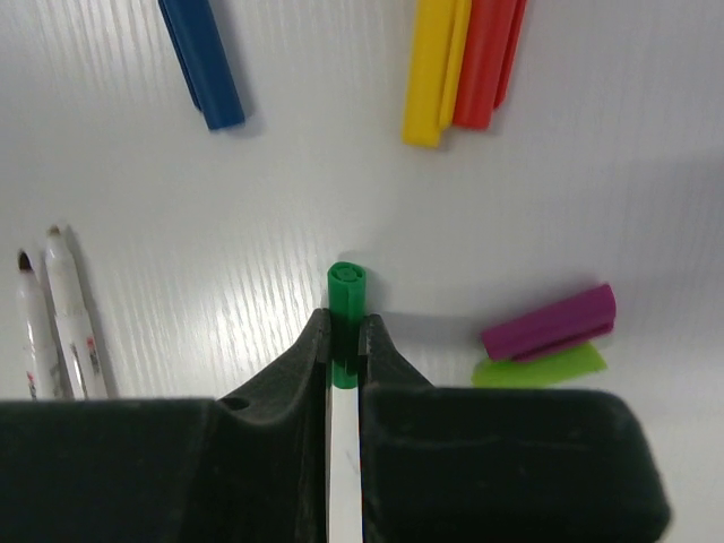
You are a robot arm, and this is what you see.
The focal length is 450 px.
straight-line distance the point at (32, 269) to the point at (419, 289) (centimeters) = 13.2
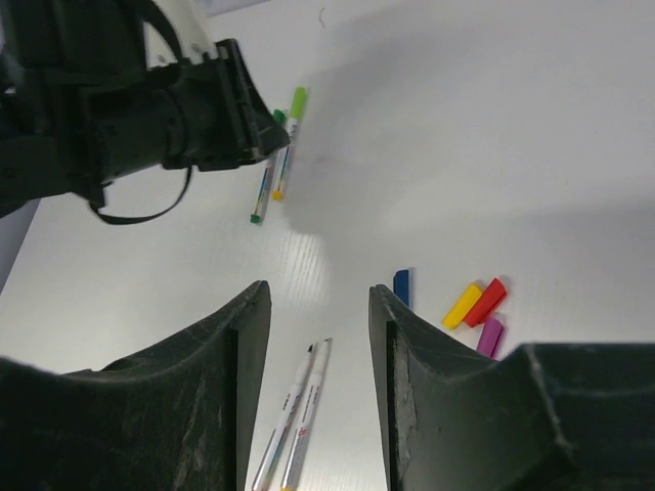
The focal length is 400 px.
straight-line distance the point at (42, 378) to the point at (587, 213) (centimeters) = 34.4
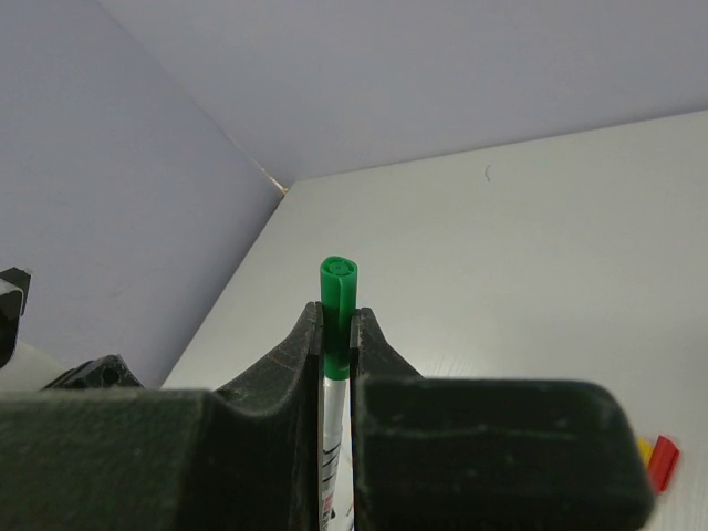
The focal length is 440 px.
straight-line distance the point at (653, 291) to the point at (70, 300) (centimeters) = 80.6
